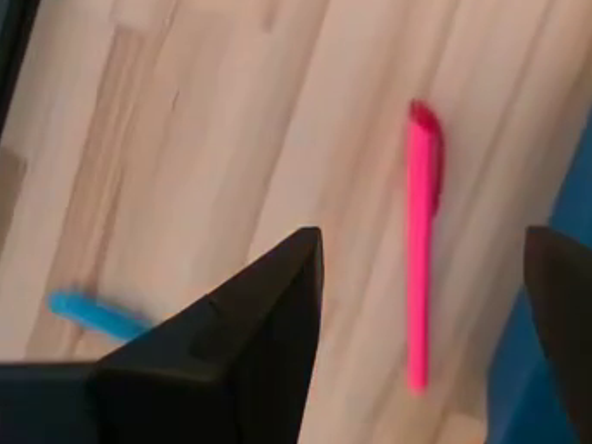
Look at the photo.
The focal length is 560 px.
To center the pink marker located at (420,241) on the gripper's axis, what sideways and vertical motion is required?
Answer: Right: 0.9 cm / down: 6.9 cm
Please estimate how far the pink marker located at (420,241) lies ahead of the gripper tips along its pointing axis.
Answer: 13.4 cm
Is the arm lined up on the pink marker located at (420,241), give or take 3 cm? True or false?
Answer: False
